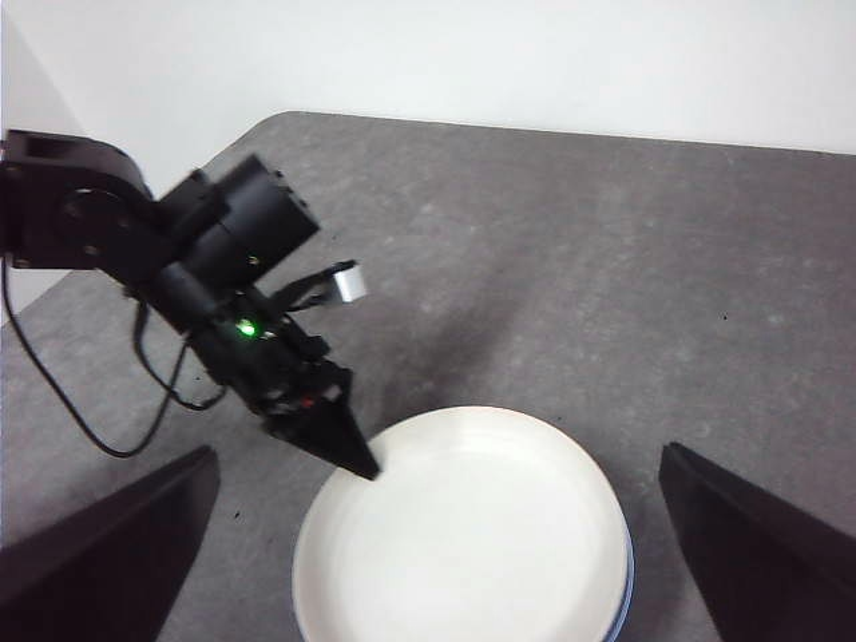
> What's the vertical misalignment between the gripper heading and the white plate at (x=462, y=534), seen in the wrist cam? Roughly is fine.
Down: 21 centimetres.
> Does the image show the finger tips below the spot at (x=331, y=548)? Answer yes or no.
No.
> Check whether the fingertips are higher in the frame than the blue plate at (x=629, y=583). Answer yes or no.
Yes.
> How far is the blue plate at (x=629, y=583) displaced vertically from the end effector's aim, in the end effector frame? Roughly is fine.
Down: 19 centimetres.
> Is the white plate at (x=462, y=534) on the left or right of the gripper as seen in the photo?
Right.
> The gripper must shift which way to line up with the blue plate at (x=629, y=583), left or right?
Right.
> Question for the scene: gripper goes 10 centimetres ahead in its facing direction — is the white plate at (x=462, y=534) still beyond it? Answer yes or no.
Yes.
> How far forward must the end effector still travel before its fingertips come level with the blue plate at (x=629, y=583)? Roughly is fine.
16 centimetres.
